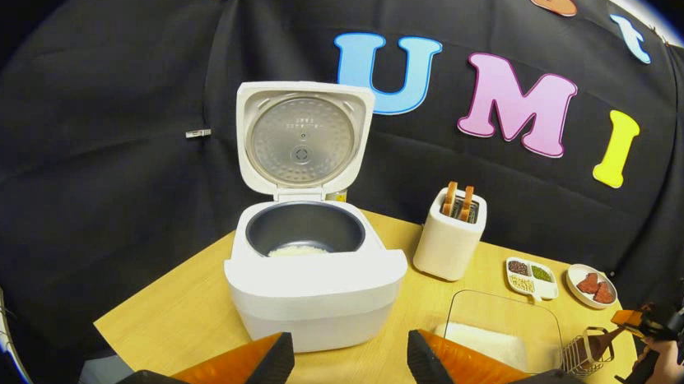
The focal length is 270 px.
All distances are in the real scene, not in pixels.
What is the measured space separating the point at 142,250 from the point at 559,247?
1492 millimetres

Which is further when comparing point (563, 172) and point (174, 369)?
point (563, 172)

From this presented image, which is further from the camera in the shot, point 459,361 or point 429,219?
point 429,219

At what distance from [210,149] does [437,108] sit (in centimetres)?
83.3

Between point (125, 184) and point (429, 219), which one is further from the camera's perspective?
point (125, 184)

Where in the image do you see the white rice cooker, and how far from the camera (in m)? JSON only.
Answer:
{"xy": [314, 293], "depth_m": 0.250}

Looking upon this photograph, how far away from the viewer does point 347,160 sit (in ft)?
1.70

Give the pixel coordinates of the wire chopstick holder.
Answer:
(584,354)

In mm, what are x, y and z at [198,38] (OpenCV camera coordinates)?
(-536, -679, 720)

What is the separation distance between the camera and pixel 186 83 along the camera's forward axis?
76.6 cm

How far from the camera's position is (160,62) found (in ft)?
2.06

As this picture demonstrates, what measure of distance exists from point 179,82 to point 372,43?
2.210ft

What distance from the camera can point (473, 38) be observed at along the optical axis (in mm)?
574

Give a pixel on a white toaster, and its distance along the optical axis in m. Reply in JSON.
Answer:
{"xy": [450, 241], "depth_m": 0.490}

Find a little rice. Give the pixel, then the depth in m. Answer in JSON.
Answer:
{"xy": [297, 249], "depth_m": 0.519}

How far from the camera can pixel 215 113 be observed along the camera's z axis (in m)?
0.90

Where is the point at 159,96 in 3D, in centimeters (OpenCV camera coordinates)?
(-62.1, -39.1, 68.6)

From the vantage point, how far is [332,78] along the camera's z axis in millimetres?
788

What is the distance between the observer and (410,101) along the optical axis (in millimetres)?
730

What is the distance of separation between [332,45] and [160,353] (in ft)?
3.28

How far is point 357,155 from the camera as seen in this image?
0.51m
